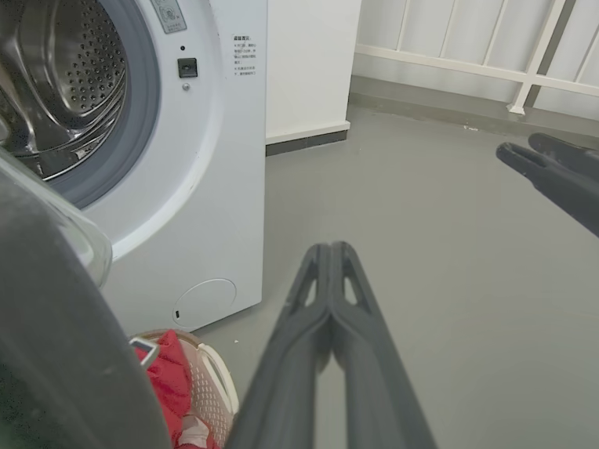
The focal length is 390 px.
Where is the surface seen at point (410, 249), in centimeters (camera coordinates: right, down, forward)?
(28.2, 6.5, 96.3)

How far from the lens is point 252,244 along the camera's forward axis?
672 mm

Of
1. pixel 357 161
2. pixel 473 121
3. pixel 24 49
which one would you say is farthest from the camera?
pixel 473 121

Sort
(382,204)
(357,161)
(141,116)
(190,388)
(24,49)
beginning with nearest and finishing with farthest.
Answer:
(141,116)
(190,388)
(24,49)
(382,204)
(357,161)

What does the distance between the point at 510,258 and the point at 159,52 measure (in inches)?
35.25

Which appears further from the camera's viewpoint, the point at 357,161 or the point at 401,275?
the point at 357,161

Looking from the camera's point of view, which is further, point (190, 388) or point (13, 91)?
point (13, 91)

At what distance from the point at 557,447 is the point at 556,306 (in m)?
0.341

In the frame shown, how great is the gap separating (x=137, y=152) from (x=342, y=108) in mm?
1006

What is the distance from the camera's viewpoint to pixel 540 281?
0.875 meters

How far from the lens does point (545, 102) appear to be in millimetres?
1645

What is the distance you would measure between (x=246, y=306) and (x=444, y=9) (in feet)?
5.129

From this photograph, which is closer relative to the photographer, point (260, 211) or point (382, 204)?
point (260, 211)

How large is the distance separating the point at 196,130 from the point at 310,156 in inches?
32.38

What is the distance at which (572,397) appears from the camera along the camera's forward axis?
0.646 metres

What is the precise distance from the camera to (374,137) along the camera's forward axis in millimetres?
1473

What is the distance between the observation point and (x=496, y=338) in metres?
0.749

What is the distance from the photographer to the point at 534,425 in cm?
60.9

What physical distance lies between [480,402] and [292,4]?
3.583ft

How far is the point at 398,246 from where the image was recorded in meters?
0.971

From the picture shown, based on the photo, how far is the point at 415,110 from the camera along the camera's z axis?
1714mm

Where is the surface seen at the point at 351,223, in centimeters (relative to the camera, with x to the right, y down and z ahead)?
(14.0, -0.1, 103.8)

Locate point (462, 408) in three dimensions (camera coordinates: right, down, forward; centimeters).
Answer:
(28.1, 32.1, 63.3)
